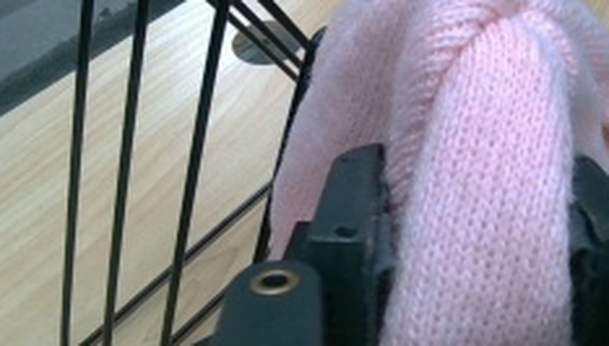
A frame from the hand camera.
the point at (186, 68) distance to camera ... 16 inches
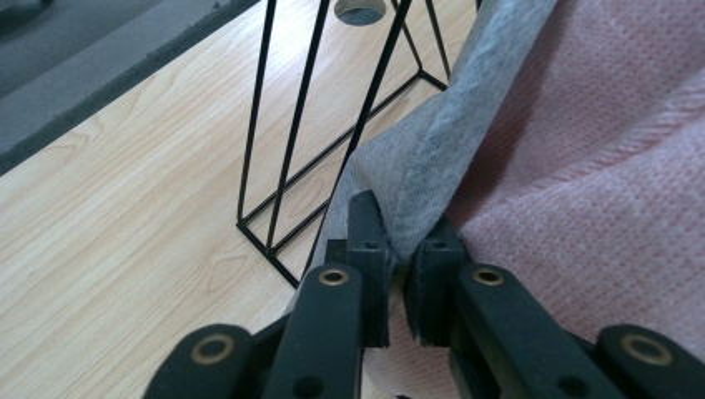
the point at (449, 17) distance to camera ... 13 inches
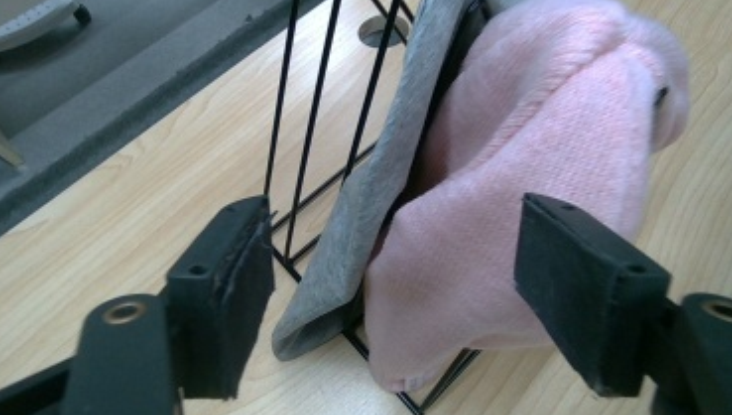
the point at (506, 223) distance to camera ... 5 inches
